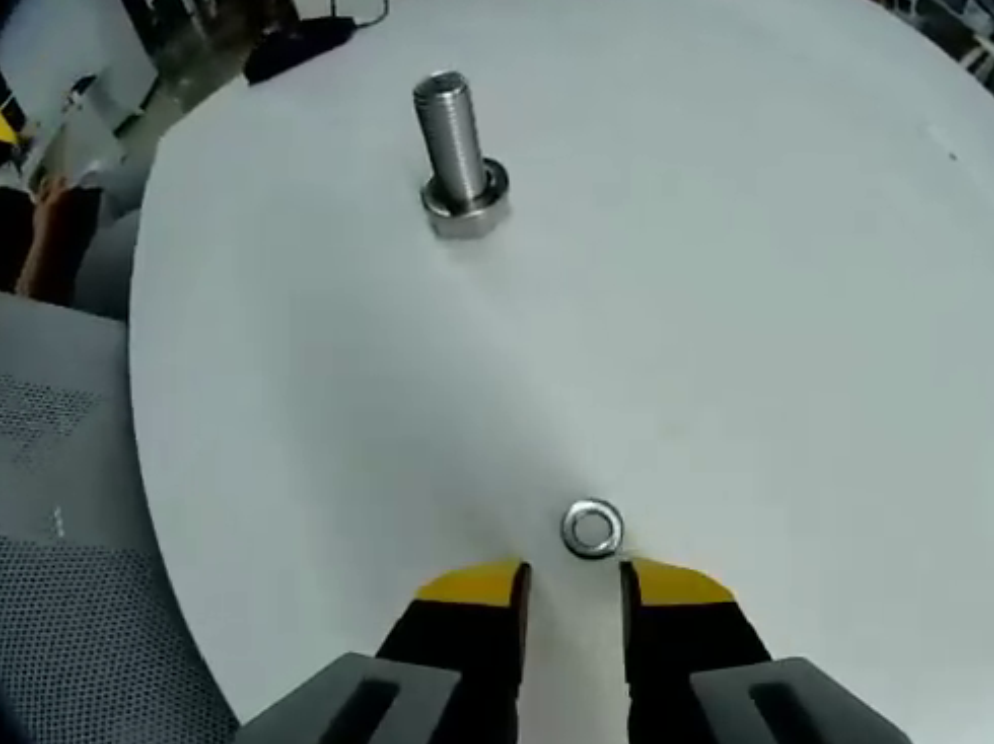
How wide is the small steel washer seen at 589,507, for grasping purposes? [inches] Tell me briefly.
I'd estimate 0.8 in.
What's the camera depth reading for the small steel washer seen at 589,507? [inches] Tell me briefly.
I'd say 5.1 in.
